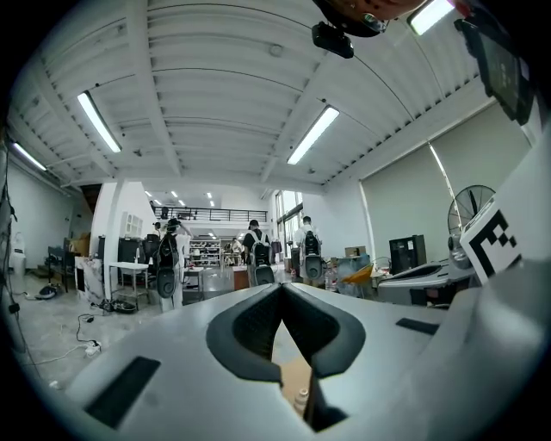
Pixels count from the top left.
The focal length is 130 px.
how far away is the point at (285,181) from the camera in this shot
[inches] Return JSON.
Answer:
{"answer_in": 124.7}
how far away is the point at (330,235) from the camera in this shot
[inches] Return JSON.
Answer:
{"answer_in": 135.5}
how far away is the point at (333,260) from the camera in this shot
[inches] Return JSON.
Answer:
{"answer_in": 116.5}
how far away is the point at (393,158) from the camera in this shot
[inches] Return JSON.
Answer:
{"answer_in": 69.9}
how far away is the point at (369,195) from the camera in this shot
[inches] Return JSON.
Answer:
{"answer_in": 99.8}
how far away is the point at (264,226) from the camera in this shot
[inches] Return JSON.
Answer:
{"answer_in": 225.6}
